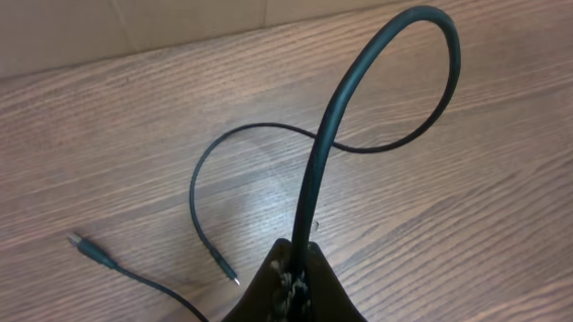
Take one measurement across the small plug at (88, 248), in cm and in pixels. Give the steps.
Actual span ≈ 5.3 cm
Endpoints: (67, 236), (117, 265)
Span in the image = √((117 − 67)² + (265 − 236)²) = 58 px
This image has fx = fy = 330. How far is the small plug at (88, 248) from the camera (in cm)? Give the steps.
Distance from the camera = focal length × actual span / span in the image = 330 × 5.3 / 58 = 30.2 cm
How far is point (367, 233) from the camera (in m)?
0.344
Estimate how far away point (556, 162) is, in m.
0.408
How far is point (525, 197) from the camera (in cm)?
38.7
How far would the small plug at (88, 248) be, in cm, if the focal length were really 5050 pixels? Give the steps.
Distance from the camera = focal length × actual span / span in the image = 5050 × 5.3 / 58 = 461.5 cm
